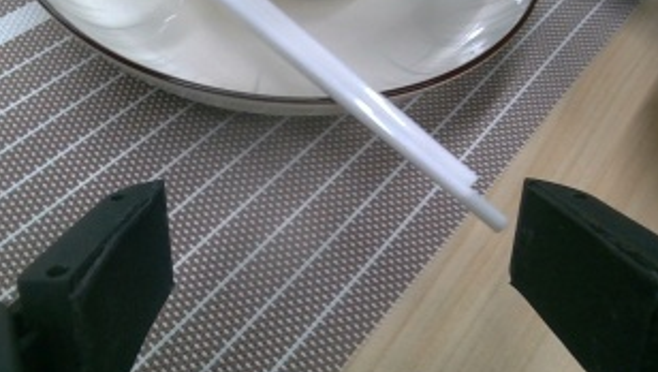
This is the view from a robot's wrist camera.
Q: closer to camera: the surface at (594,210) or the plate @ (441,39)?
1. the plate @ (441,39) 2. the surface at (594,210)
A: 2
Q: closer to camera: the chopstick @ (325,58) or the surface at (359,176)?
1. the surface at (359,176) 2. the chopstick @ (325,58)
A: 2
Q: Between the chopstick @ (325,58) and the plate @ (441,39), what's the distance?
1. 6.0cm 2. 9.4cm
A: 1
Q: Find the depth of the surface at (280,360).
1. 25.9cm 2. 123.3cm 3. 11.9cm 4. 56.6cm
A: 3
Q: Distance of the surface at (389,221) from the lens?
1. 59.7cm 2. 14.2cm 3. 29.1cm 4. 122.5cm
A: 2
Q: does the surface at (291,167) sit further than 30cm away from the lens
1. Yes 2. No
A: 2
